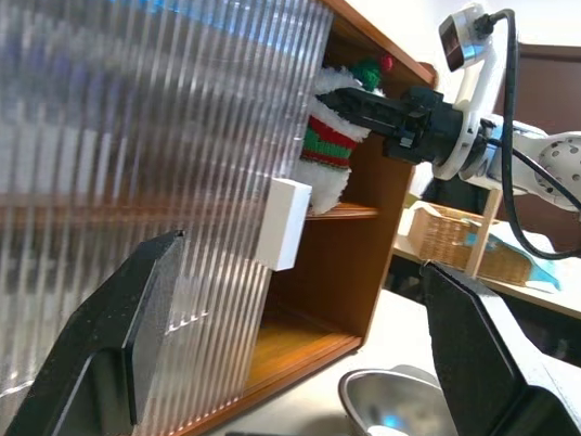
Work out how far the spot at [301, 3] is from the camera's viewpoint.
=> 0.264m
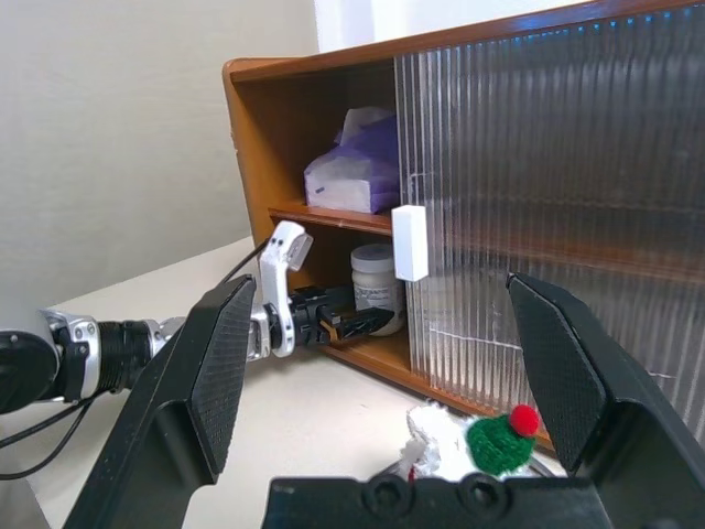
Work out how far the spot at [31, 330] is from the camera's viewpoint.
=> 0.276m
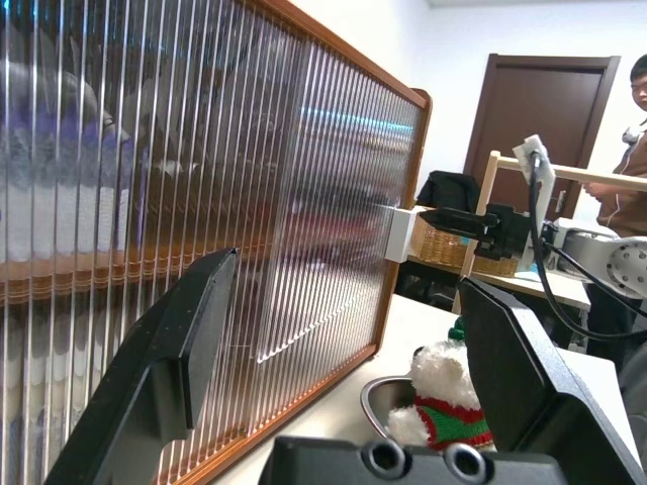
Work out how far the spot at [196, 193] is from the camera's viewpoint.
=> 0.208m
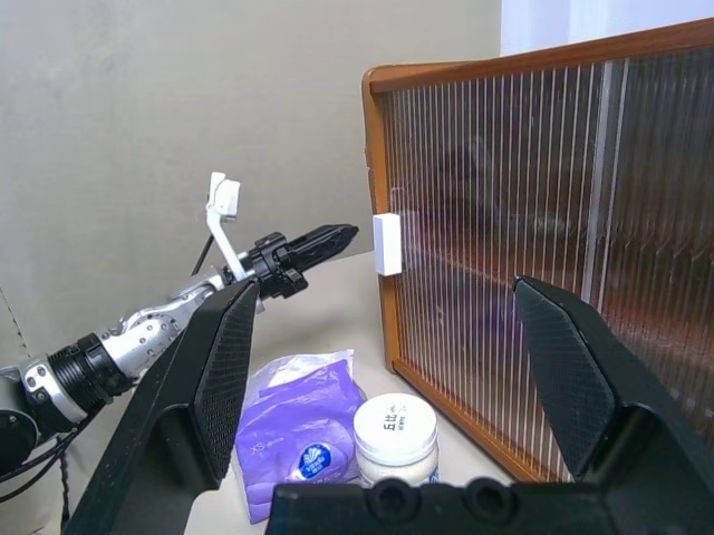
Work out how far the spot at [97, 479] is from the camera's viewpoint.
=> 0.059m
